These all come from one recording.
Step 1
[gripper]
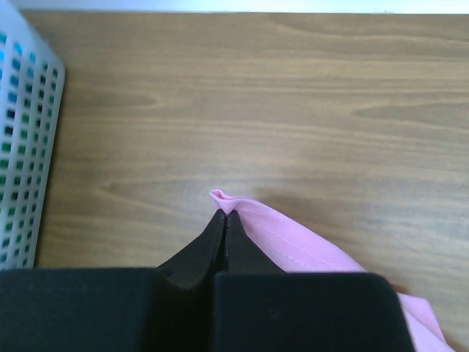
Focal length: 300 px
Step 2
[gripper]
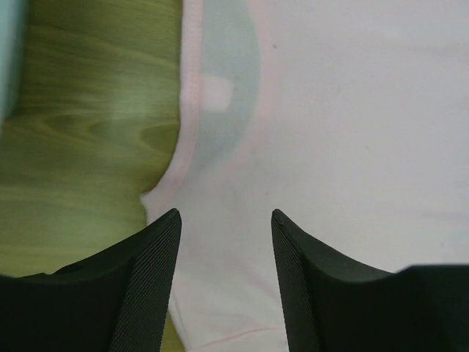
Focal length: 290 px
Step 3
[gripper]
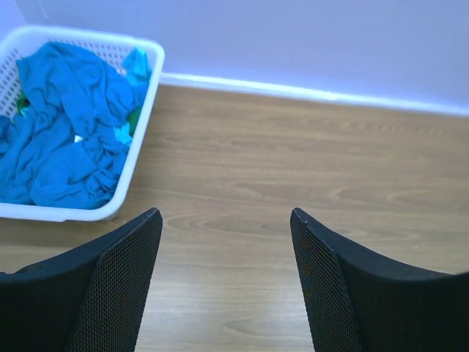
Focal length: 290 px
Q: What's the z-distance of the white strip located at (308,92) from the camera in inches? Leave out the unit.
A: 26
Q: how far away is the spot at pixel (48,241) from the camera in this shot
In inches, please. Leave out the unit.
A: 17
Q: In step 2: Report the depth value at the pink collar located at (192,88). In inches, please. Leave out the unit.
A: 8
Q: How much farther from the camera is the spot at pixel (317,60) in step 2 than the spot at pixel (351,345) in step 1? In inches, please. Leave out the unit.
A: 8
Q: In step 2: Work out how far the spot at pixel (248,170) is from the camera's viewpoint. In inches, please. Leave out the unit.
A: 9
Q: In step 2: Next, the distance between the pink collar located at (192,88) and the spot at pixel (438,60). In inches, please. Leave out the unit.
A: 9
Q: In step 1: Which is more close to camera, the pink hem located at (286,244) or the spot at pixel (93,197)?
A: pink hem located at (286,244)
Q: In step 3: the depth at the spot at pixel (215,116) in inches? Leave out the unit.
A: 23
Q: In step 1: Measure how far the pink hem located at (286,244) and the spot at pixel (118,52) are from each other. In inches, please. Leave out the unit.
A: 8
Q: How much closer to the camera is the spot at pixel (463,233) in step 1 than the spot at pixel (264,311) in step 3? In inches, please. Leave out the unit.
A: 9
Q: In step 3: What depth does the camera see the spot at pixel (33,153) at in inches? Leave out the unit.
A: 17
